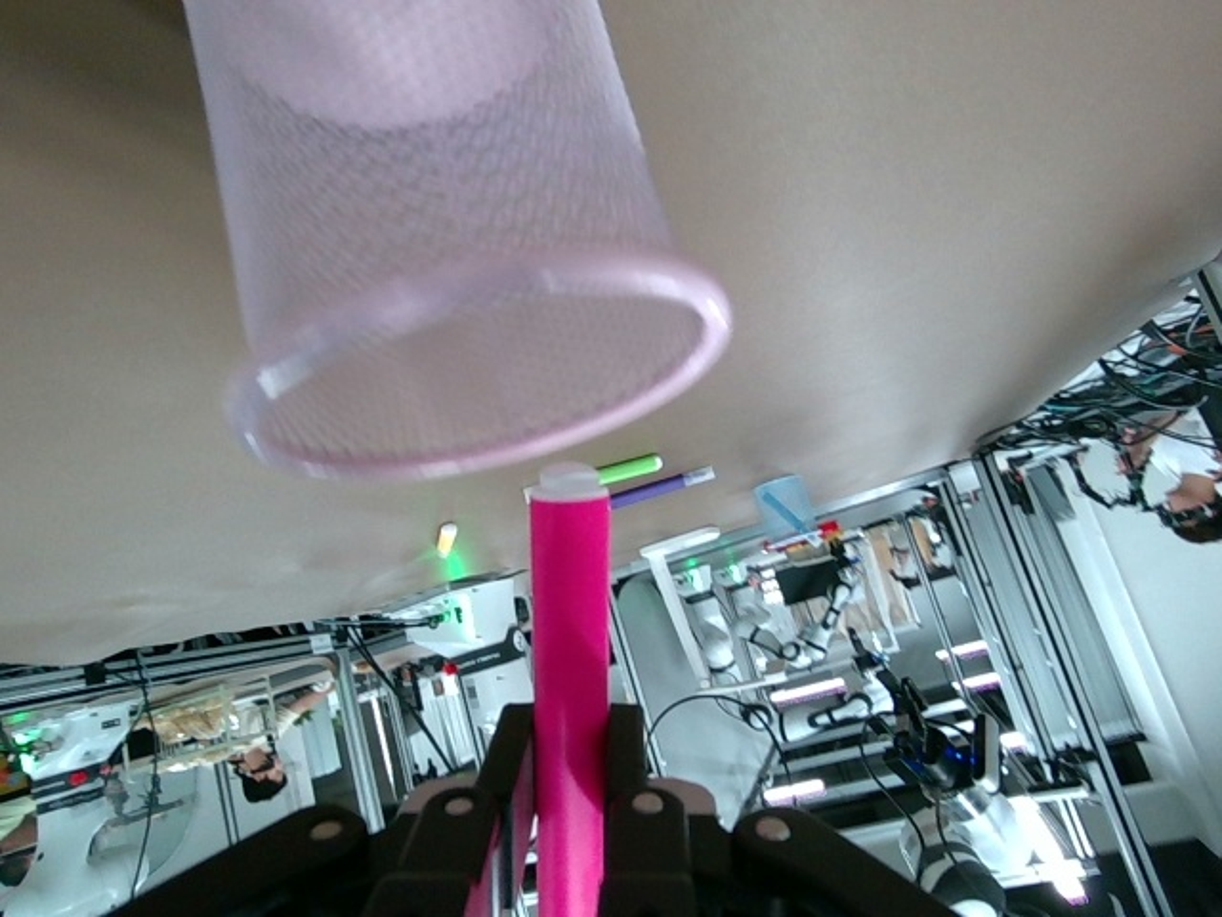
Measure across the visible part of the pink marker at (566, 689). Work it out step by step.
Physical size ≈ 1.4 cm
Edge pixels: (535, 689), (608, 689)
Size in the image = 608 - 535 = 73 px
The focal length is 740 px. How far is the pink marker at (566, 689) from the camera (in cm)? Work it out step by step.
Depth = focal length * physical size / size in the image = 740 * 1.4 / 73 = 14.2 cm
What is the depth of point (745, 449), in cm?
85.9
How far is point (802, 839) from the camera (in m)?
0.106
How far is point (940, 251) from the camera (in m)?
0.400
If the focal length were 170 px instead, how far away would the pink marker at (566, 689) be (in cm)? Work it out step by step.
Depth = focal length * physical size / size in the image = 170 * 1.4 / 73 = 3.3 cm
